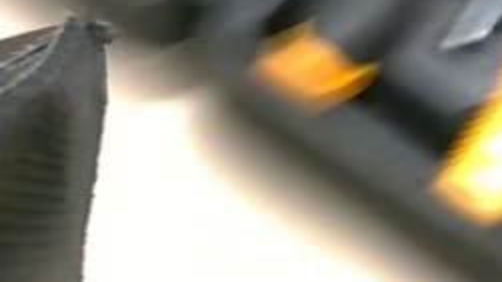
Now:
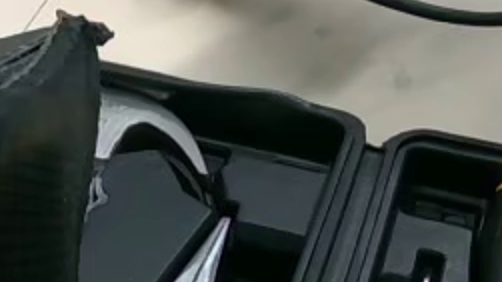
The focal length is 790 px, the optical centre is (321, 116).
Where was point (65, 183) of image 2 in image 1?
on the gripper
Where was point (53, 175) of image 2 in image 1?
on the gripper
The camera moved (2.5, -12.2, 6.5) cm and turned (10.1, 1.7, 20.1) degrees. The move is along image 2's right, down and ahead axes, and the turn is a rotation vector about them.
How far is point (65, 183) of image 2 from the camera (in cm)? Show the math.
In image 1: it moves with the camera, so can't triangulate
Estimated depth ≈ 8.1 cm
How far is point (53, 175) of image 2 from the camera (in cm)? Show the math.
In image 1: it moves with the camera, so can't triangulate
Estimated depth ≈ 7.7 cm
